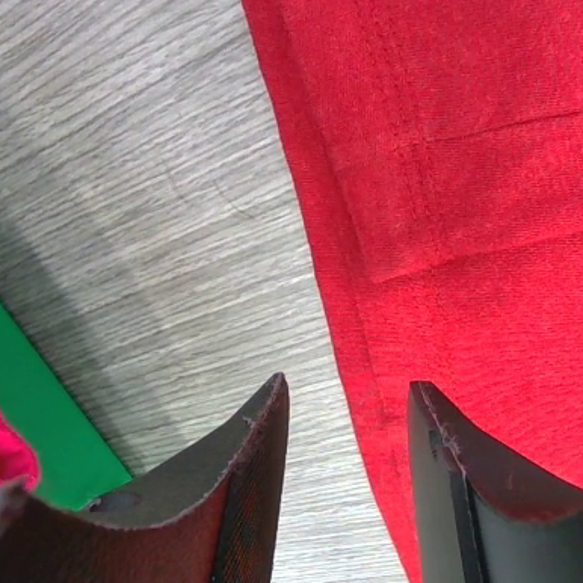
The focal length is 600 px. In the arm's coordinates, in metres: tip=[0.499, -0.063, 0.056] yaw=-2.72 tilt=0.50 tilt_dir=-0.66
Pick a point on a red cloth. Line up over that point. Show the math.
Red cloth: at (567, 159)
Spot straight below the gripper: (382, 324)
Offset right in the image ≈ 0.046 m
Offset up in the image ≈ 0.053 m
Image right, in the arm's axes = (cos(yaw), sin(yaw)) = (cos(-2.72), sin(-2.72)) = (-0.912, -0.409)
Image up, in the arm's axes = (-sin(yaw), cos(yaw)) = (0.409, -0.912)
Move = offset right * image right + offset up * image up = 0.046 * (-0.912, -0.409) + 0.053 * (0.409, -0.912) = (-0.020, -0.067) m
Goal = tip + move = (0.499, -0.063) + (-0.020, -0.067) = (0.479, -0.130) m
Distance to move = sqrt((-0.020)^2 + (-0.067)^2) = 0.070 m
Lined up to begin with (within 0.02 m)? 0.070 >= 0.02, so no
